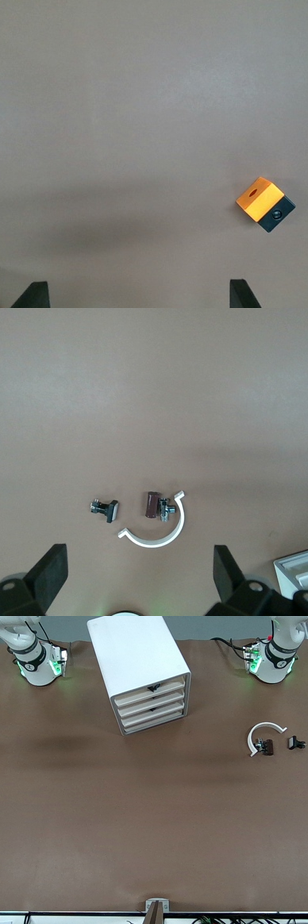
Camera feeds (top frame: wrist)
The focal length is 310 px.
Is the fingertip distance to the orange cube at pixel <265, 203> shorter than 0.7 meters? Yes
